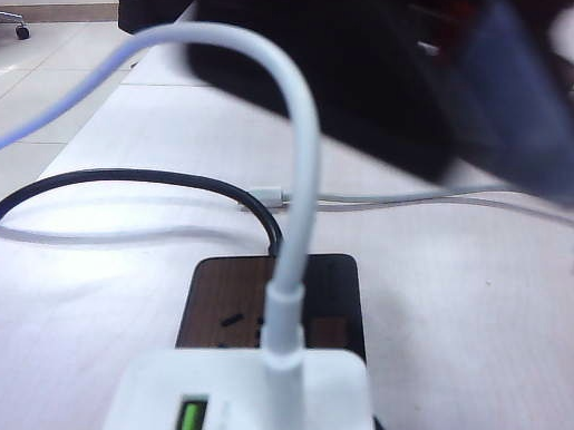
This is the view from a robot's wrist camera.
The 3D distance between point [221, 351] and point [287, 332] comes to 1 inch.
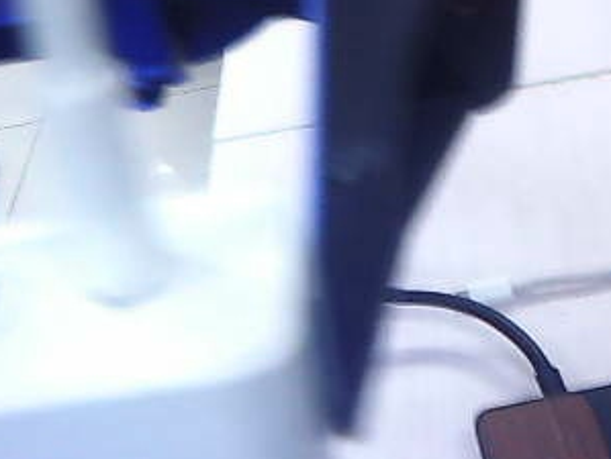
The 3D distance between point [493, 29] and point [319, 231] comes to 2 inches.
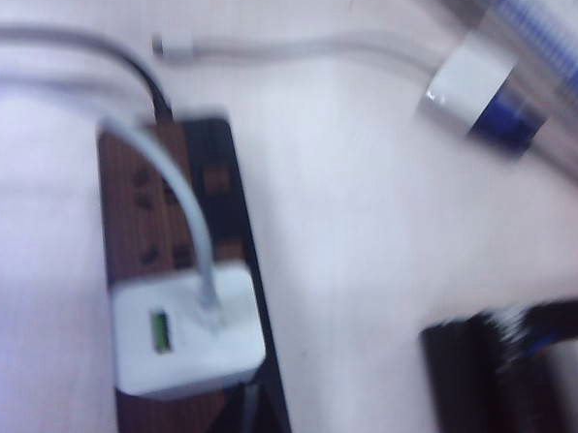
The 3D distance between point [266, 121] and point [463, 197] comes to 5 inches.
